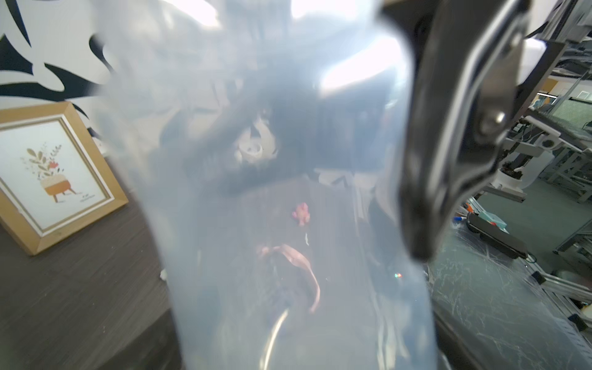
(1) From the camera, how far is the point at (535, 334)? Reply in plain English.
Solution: Depth: 44.8 centimeters.
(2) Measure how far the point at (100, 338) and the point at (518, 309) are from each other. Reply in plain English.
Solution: ~81.9 centimeters
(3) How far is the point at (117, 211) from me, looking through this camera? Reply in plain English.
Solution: Close to 42.3 centimeters.
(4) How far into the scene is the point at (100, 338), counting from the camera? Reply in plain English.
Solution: The camera is 26.7 centimeters from the point at (100, 338).
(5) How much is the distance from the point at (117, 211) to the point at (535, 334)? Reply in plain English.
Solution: Best guess: 92.4 centimeters.
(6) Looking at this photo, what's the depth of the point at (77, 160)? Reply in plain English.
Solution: 36.8 centimeters from the camera.
